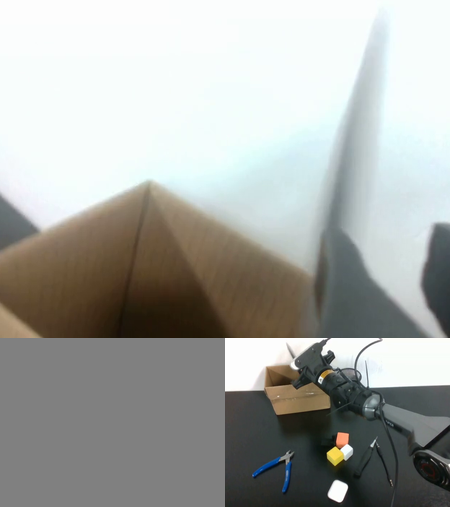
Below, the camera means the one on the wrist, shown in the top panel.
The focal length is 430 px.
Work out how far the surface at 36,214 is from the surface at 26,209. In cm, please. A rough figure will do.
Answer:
About 1 centimeter.
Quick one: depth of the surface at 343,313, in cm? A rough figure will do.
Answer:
About 7 centimeters.
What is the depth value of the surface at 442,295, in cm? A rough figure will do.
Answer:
About 11 centimeters.
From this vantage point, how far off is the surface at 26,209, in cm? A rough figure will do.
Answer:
About 36 centimeters.
